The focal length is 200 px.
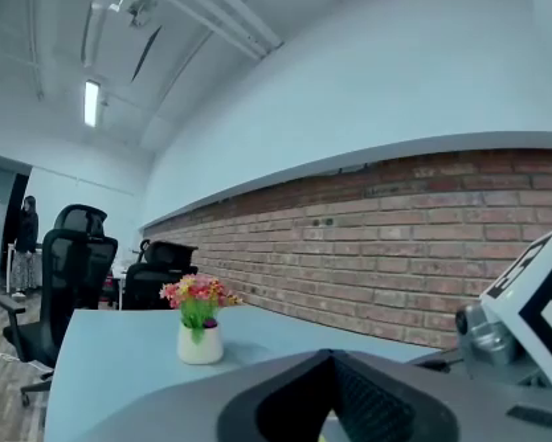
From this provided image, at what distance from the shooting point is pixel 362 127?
2.236 feet

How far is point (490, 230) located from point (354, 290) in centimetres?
52.2

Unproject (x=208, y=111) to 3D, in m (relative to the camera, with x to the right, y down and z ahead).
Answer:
(-0.788, -1.212, 2.199)

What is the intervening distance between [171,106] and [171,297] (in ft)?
11.397

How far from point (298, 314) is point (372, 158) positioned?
0.730 m

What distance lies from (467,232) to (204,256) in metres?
1.710

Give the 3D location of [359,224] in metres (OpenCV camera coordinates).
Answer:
(0.322, 0.007, 0.734)

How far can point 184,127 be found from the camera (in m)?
2.904

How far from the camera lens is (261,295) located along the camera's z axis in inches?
40.84

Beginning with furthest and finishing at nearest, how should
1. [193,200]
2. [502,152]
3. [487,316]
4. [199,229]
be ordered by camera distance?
1. [199,229]
2. [193,200]
3. [502,152]
4. [487,316]

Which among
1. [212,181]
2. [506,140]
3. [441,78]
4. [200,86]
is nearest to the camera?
[506,140]

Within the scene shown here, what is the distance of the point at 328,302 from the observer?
2.414 ft

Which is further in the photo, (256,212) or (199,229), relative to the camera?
(199,229)

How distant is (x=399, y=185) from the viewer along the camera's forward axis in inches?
25.70

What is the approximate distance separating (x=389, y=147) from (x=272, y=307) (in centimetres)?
88.6

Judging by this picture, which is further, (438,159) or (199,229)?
(199,229)

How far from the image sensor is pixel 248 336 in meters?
0.572

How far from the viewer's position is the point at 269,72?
1.433 m

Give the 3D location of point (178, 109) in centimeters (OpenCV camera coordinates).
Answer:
(-156.2, -171.8, 297.1)

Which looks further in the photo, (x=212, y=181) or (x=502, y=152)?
(x=212, y=181)

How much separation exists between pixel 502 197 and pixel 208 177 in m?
1.710

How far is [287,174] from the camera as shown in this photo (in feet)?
3.188

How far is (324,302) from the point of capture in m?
0.750
